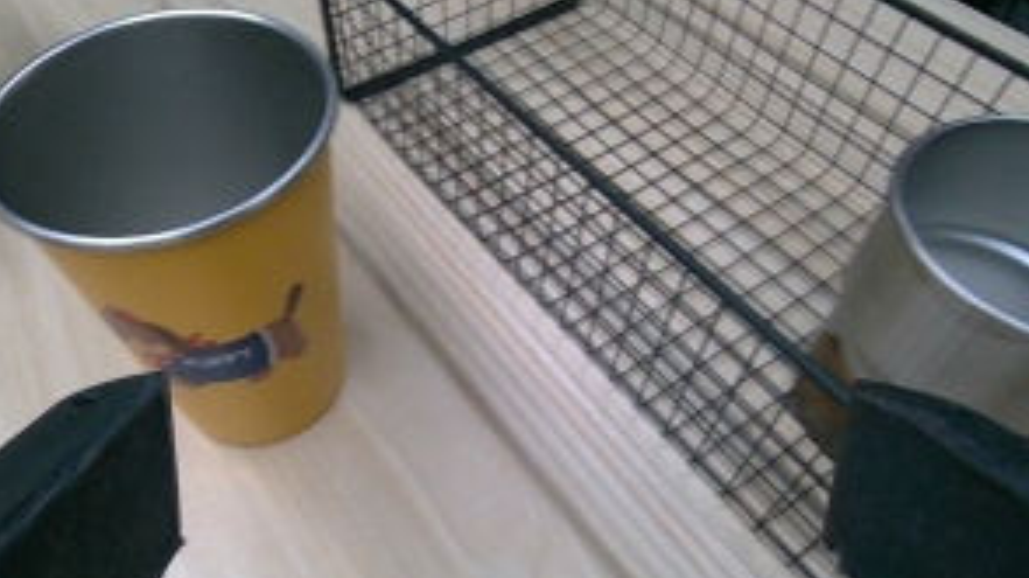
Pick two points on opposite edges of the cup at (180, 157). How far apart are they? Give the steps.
True span ≈ 10.7 cm
Opposite edges: (69, 38), (341, 331)
Span in the image = √((341 − 69)² + (331 − 38)²) = 400 px
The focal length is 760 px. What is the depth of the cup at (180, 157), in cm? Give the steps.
Depth = focal length × true span / span in the image = 760 × 10.7 / 400 = 20.3 cm
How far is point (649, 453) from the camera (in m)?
0.246
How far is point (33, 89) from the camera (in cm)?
19.3
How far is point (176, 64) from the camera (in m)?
0.211
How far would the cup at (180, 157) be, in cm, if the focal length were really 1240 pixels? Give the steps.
Depth = focal length × true span / span in the image = 1240 × 10.7 / 400 = 33.2 cm
